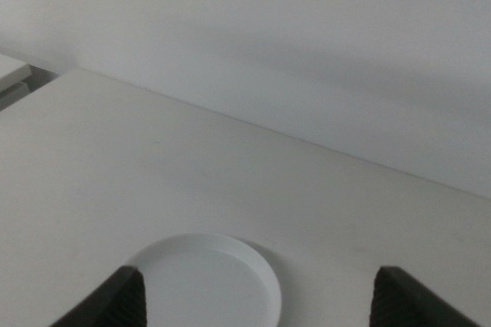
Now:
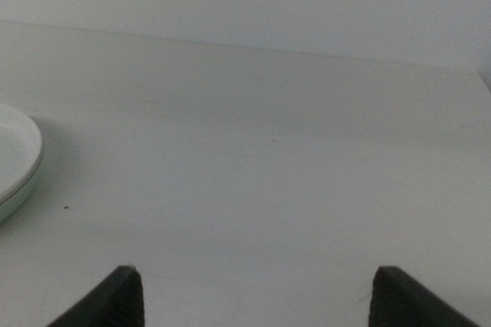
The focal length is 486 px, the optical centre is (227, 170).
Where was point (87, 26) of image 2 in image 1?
[310, 137]
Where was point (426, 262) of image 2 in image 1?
out of view
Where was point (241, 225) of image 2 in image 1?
out of view
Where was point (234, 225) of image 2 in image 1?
out of view
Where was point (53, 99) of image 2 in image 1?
[280, 231]
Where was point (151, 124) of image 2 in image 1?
[356, 279]
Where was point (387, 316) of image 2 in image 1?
on the gripper
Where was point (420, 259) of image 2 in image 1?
out of view
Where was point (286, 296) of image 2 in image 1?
out of view
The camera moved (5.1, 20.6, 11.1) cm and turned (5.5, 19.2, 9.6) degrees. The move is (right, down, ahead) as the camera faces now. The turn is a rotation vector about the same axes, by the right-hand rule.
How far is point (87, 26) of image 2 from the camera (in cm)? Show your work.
Match in image 1: (310, 137)
Lens distortion: small
Corrected for the turn = (310, 137) rotated by (-5.5, -19.2, -9.6) degrees = (143, 184)
Shift in y = 184 − 26 = 158 px
Pixels from centre = 184 − 170 = 14 px
Depth = (focal length × move down − pixels from centre × move ahead) ÷ shift = (486 × 20.6 − 14 × 11.1) ÷ 158 = (10011.6 − 155.4) ÷ 158 = 9856.2 ÷ 158 = 62.4 cm
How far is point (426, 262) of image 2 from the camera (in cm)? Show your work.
Match in image 1: out of view, so can't triangulate
Depth by eye ≈ 31.7 cm
